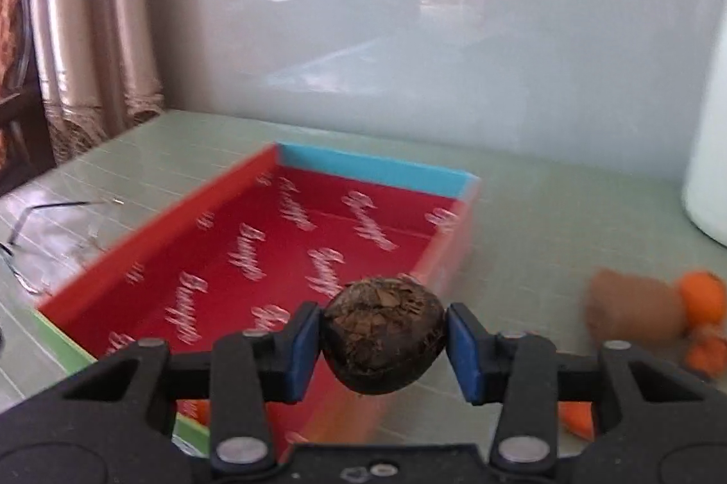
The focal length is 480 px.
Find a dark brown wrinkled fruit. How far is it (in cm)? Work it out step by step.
Pixel: (383, 327)
Edges: (383, 277), (383, 393)
Size in the image = 393 - 277 = 116 px
True size ≈ 3.0 cm
Depth = focal length * true size / size in the image = 480 * 3.0 / 116 = 12.4 cm
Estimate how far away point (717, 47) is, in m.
0.31
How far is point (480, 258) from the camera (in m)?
0.34
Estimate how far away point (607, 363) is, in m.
0.08
